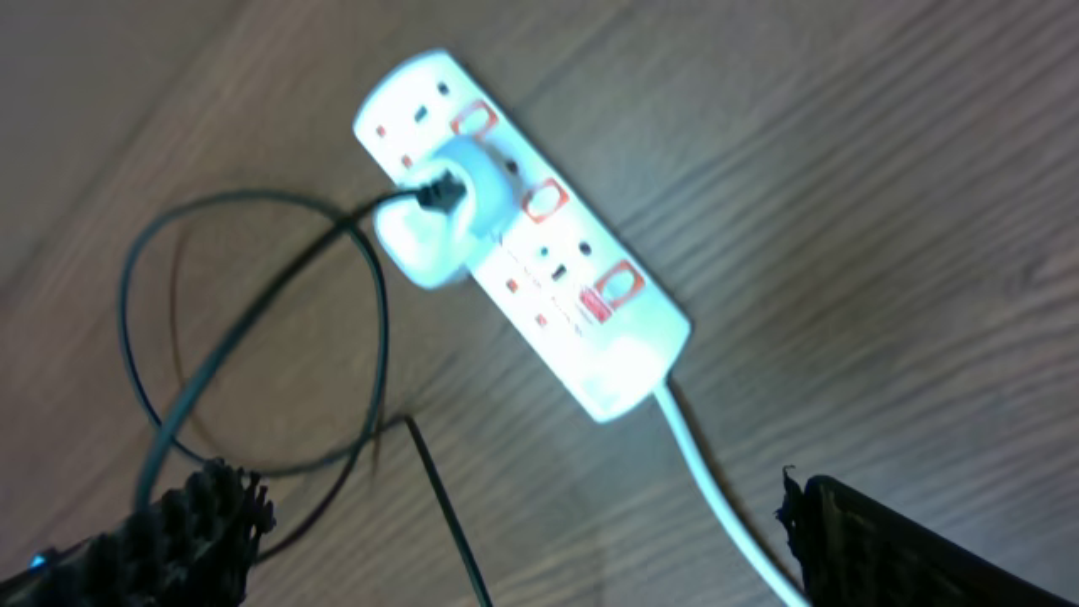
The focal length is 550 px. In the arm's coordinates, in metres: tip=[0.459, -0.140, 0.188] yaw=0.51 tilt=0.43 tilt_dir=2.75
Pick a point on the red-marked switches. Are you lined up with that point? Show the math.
Red-marked switches: pixel (611, 290)
Where the gripper would land: (635, 343)
Gap right in the picture: about -0.012 m
Gap up in the picture: about 0.024 m
Picture right, in the arm's axes = (cos(yaw), sin(yaw)) = (cos(0.51), sin(0.51)) = (0.873, 0.488)
Picture up, in the arm's axes = (-sin(yaw), cos(yaw)) = (-0.488, 0.873)
Move = gap right * picture right + gap up * picture up = -0.012 * (0.873, 0.488) + 0.024 * (-0.488, 0.873) = (-0.022, 0.015) m
Target = tip + move = (0.459, -0.140) + (-0.022, 0.015) = (0.437, -0.125) m
Length of the move = sqrt((-0.022)^2 + 0.015^2) = 0.027 m
Lined up (within 0.02 m)? 0.027 >= 0.02, so no
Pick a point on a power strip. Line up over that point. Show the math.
Power strip: pixel (557, 268)
Where the gripper would land: (635, 343)
Gap right in the picture: about -0.038 m
Gap up in the picture: about 0.034 m
Picture right, in the arm's axes = (cos(yaw), sin(yaw)) = (cos(0.51), sin(0.51)) = (0.873, 0.488)
Picture up, in the arm's axes = (-sin(yaw), cos(yaw)) = (-0.488, 0.873)
Move = gap right * picture right + gap up * picture up = -0.038 * (0.873, 0.488) + 0.034 * (-0.488, 0.873) = (-0.050, 0.011) m
Target = tip + move = (0.459, -0.140) + (-0.050, 0.011) = (0.409, -0.129) m
Length of the move = sqrt((-0.050)^2 + 0.011^2) = 0.051 m
Lined up to begin with (within 0.02 m)? 0.051 >= 0.02, so no
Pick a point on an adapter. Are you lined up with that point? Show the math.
Adapter: pixel (442, 213)
Where the gripper would land: (635, 343)
Gap right in the picture: about -0.083 m
Gap up in the picture: about 0.059 m
Picture right, in the arm's axes = (cos(yaw), sin(yaw)) = (cos(0.51), sin(0.51)) = (0.873, 0.488)
Picture up, in the arm's axes = (-sin(yaw), cos(yaw)) = (-0.488, 0.873)
Move = gap right * picture right + gap up * picture up = -0.083 * (0.873, 0.488) + 0.059 * (-0.488, 0.873) = (-0.101, 0.011) m
Target = tip + move = (0.459, -0.140) + (-0.101, 0.011) = (0.358, -0.129) m
Length of the move = sqrt((-0.101)^2 + 0.011^2) = 0.102 m
Lined up (within 0.02 m)? 0.102 >= 0.02, so no
